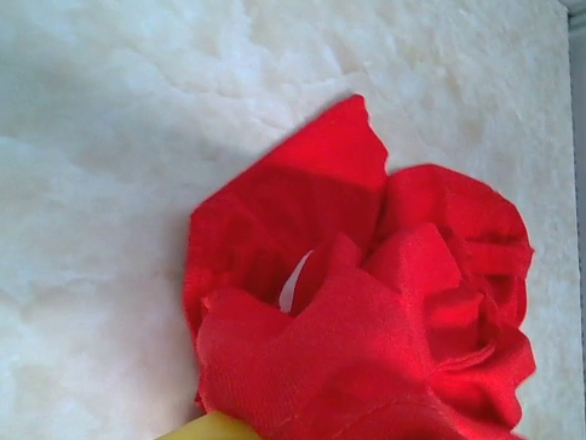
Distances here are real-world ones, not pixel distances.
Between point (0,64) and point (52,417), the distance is seventeen centimetres.
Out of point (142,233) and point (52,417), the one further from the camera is point (142,233).
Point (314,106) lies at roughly thirty-six centimetres from the camera.
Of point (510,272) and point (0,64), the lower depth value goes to point (0,64).
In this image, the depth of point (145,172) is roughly twenty-seven centimetres.
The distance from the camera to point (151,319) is twenty-six centimetres.
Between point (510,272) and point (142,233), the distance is thirty-eight centimetres.
